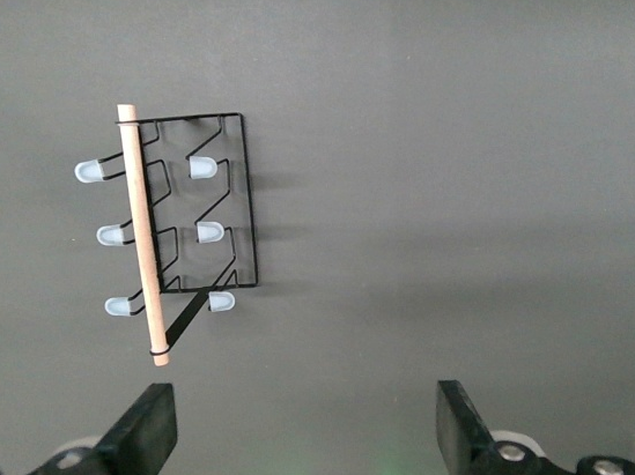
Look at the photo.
**How far is the surface at column 209, row 264 from me, looking through this camera (centimeters)? No need to be exact. Write numbers in words.**
sixty centimetres

**Which has the larger distance to the camera, the surface at column 145, row 214 or the surface at column 428, row 401?**
the surface at column 428, row 401

**I'm trying to tell which is farther from the camera, the surface at column 568, row 160 or the surface at column 493, row 410.**
the surface at column 493, row 410

